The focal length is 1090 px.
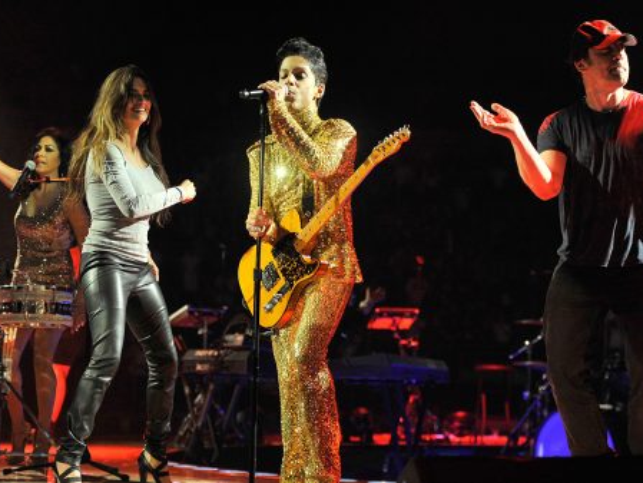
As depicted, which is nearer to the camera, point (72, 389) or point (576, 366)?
point (576, 366)

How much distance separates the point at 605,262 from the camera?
13.1ft

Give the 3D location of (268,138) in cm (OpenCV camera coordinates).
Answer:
(-26, -50, 534)

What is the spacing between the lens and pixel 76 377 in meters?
10.9

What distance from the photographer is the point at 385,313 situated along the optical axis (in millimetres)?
10366

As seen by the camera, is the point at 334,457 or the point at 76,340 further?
the point at 76,340

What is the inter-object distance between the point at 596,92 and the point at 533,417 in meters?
6.34

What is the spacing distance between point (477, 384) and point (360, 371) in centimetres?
557

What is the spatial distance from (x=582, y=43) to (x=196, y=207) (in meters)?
8.29

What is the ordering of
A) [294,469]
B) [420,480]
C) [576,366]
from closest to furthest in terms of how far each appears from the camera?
[420,480]
[576,366]
[294,469]

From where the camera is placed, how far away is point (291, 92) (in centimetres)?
510

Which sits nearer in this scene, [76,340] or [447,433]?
[76,340]

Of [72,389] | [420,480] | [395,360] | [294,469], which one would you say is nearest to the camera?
[420,480]

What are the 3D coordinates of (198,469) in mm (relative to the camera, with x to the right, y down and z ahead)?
(-880, 1627, 7824)

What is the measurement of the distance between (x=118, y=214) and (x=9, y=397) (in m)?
2.75

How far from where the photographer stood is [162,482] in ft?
17.8

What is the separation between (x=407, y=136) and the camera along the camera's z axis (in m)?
4.79

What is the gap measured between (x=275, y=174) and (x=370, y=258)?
26.1ft

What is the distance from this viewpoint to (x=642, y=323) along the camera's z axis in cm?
398

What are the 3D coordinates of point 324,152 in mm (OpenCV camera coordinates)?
(13, -394, 4852)

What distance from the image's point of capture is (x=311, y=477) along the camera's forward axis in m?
4.86

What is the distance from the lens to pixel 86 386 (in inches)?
203

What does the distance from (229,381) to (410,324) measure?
2365 mm
